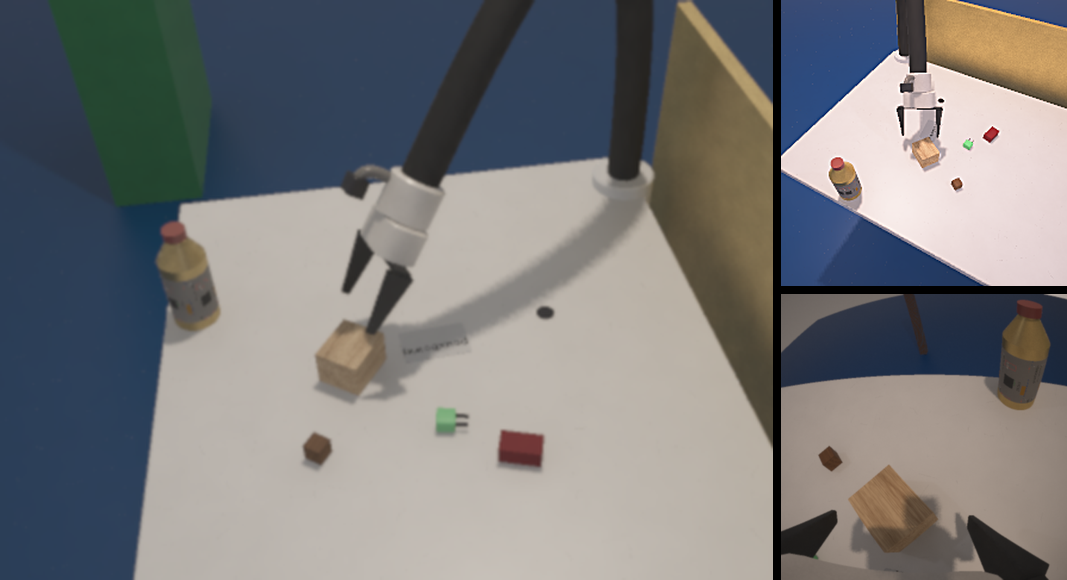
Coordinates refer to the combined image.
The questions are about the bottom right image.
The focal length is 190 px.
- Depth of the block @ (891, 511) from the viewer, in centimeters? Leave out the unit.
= 16.3
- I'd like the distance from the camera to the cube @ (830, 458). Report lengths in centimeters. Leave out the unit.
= 24.0
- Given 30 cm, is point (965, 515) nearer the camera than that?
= Yep.
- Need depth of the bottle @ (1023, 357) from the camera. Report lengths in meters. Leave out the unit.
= 0.184
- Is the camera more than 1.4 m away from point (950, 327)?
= Yep.
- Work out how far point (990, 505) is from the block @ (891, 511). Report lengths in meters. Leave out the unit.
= 0.110
